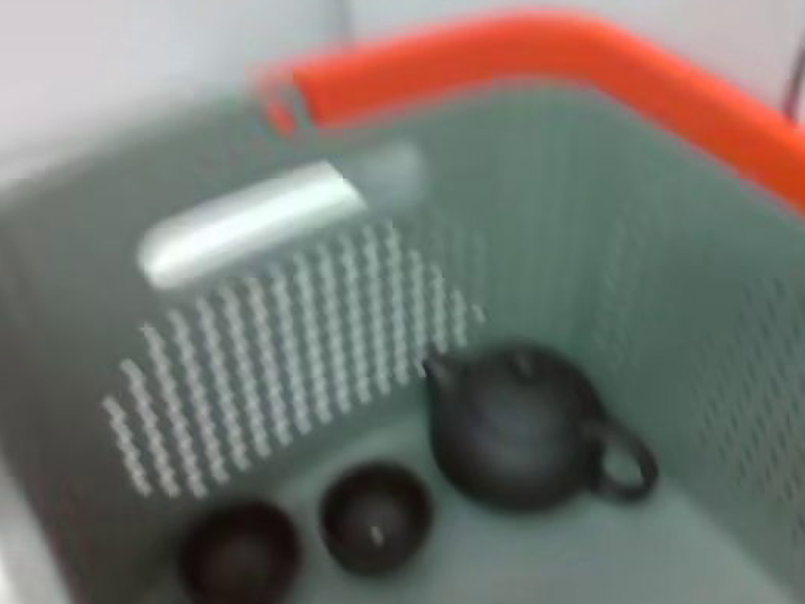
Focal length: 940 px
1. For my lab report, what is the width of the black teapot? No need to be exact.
~8 cm
